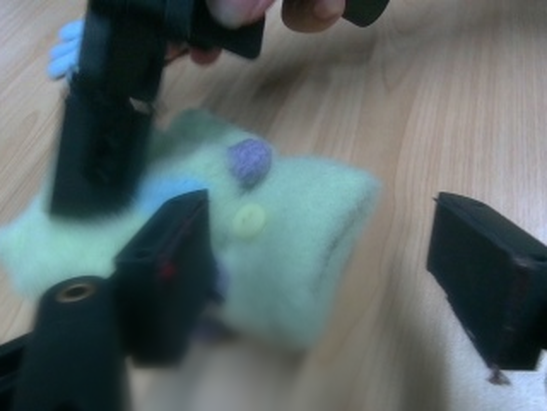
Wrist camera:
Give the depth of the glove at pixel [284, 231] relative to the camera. Approx. 10.4 centimeters
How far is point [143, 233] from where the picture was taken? Approx. 7.6 centimeters
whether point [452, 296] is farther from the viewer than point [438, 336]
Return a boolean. False
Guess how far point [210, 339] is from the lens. Approx. 12.5 centimeters
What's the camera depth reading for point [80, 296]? Approx. 6.6 centimeters
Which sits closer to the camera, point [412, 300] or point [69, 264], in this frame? Point [69, 264]
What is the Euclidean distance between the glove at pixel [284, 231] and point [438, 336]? Approx. 5.8 centimeters
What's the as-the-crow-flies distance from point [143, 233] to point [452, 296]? Approx. 7.1 centimeters
